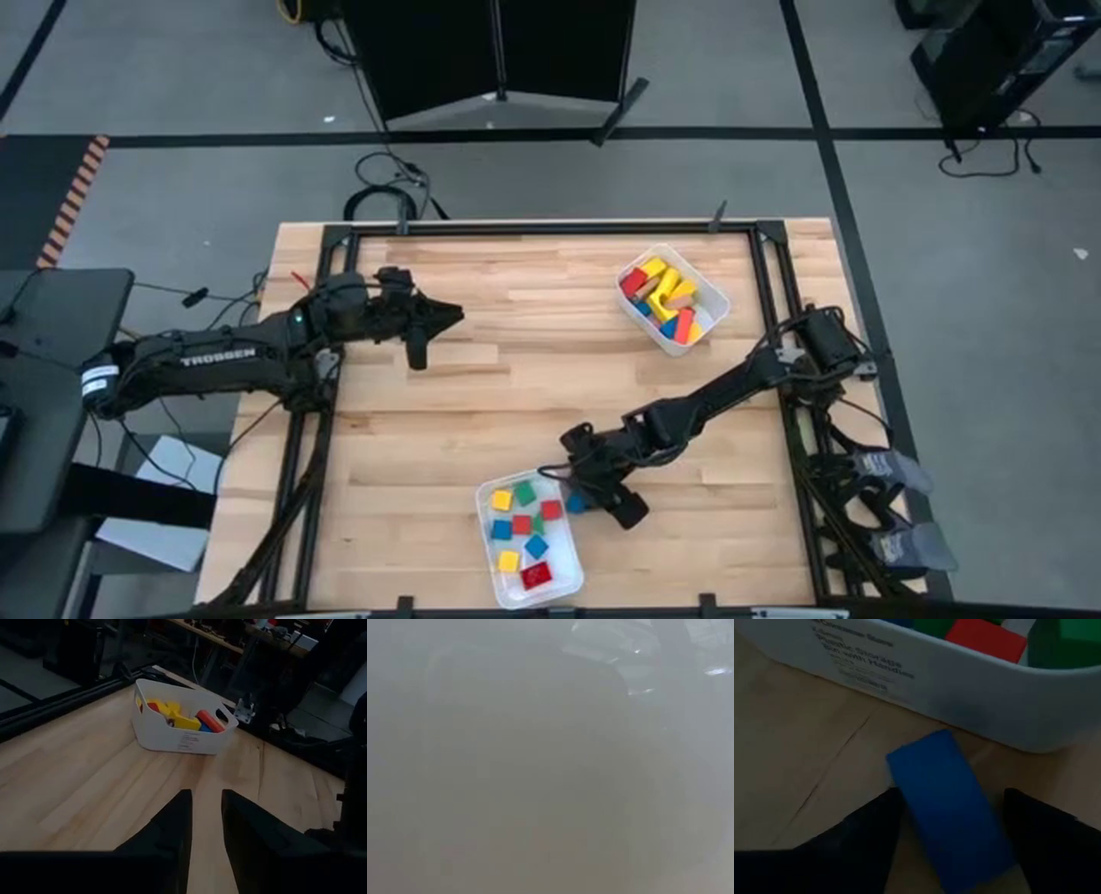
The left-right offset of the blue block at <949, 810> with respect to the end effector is 0.3 centimeters to the left.
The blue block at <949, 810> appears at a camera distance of 9.1 centimeters.
